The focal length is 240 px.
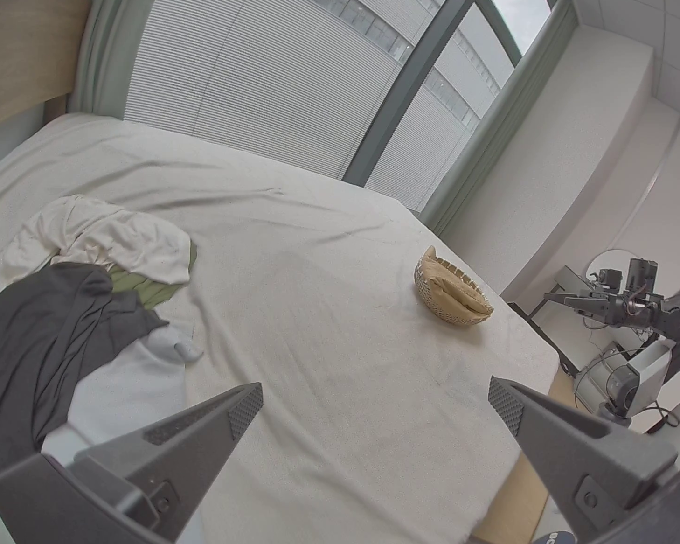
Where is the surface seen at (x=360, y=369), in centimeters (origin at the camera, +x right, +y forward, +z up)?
(3.3, 40.1, -16.9)

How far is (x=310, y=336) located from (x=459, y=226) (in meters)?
2.02

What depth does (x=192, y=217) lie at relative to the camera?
1.637 feet

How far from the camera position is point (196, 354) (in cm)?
29.5

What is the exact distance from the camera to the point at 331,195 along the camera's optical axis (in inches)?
42.16

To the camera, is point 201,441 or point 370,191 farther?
point 370,191

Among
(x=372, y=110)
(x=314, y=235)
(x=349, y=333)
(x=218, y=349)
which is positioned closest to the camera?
(x=218, y=349)

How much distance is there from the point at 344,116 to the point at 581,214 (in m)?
2.26

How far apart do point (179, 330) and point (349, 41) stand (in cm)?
149.8

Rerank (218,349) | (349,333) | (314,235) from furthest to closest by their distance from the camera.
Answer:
(314,235), (349,333), (218,349)

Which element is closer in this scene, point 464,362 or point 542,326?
point 464,362

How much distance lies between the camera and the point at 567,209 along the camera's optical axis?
1307 millimetres

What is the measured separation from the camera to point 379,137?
4.449ft

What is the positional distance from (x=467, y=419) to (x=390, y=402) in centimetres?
17.6

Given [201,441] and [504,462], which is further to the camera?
[504,462]

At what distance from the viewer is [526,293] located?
81.00 inches

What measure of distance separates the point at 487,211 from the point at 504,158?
1.654 ft

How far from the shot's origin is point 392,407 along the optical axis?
0.36 meters

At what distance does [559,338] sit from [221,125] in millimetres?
3248

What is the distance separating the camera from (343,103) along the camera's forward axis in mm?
1231

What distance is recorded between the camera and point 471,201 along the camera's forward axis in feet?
6.27

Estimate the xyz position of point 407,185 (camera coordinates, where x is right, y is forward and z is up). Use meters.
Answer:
(0.509, 1.730, 0.659)

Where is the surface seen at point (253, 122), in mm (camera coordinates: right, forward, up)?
(-465, 1101, 765)
